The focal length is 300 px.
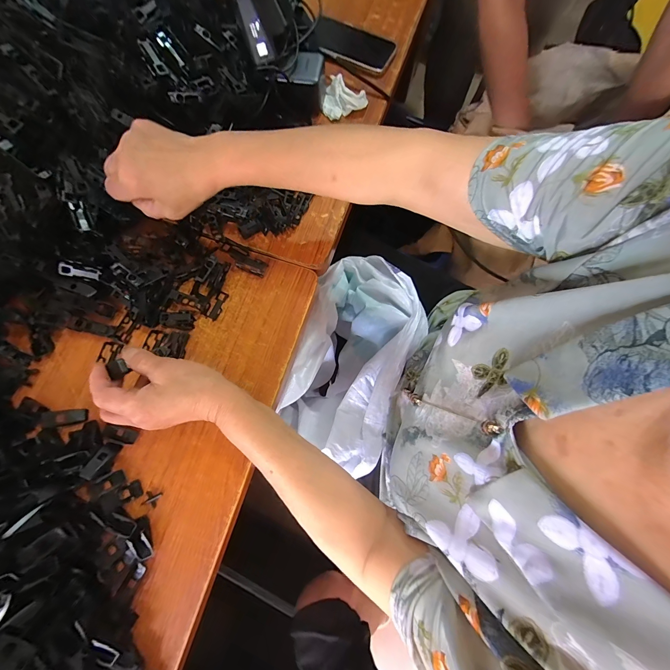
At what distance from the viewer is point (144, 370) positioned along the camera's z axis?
12.25 inches

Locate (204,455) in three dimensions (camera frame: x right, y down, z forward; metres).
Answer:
(-0.151, 0.140, 0.349)

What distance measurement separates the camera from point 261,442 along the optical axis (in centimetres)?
30.6

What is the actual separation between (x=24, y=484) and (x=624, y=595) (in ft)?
1.618

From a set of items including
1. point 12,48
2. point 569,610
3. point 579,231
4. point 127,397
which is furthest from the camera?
point 12,48

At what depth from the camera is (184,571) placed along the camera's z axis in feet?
1.061

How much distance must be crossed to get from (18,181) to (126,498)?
1.222 ft

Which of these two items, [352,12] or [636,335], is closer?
[636,335]

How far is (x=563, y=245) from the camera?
0.216 meters

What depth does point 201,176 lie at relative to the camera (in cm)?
30.5

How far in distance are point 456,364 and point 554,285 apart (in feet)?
0.338

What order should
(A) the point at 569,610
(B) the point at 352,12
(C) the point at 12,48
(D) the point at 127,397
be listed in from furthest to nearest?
1. (B) the point at 352,12
2. (C) the point at 12,48
3. (D) the point at 127,397
4. (A) the point at 569,610

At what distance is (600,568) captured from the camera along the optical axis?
14.1 cm

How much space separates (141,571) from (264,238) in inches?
16.04

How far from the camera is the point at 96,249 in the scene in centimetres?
37.6

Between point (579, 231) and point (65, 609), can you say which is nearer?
point (579, 231)

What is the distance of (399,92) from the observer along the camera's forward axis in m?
1.356

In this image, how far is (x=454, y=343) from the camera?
0.297 m

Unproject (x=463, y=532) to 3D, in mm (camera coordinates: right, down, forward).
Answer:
(90, 138, 211)

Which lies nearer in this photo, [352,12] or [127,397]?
[127,397]

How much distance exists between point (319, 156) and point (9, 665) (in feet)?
1.769

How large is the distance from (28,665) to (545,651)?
422 millimetres

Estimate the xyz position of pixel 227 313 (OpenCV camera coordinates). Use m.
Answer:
(-0.138, -0.028, 0.389)
